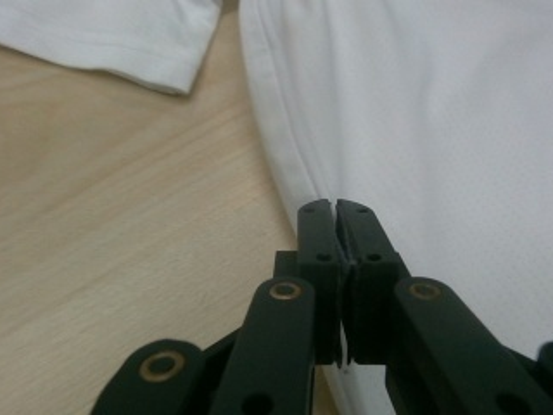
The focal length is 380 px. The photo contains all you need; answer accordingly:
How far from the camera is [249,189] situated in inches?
5.05

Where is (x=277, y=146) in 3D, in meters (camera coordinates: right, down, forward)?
(0.000, -0.020, 0.121)

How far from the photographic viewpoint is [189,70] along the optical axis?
14.1 centimetres

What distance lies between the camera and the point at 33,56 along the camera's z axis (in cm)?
13.7

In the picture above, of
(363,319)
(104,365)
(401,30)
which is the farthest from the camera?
(401,30)

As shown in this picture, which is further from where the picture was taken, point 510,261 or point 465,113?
point 465,113

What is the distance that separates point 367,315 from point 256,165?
7.0cm

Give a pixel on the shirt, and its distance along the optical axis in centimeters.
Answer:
(483,173), 13.3 centimeters

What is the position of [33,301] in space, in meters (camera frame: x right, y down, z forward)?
(-0.068, 0.027, 0.109)

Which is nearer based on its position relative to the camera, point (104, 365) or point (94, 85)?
point (104, 365)

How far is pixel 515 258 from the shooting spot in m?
0.118

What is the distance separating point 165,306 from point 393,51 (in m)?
0.132

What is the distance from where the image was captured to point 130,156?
12.8 centimetres

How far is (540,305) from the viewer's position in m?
0.112

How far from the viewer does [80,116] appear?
5.17 inches

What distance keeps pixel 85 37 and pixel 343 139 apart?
10.2cm

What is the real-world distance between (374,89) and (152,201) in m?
0.091

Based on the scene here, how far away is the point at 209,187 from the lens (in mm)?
127
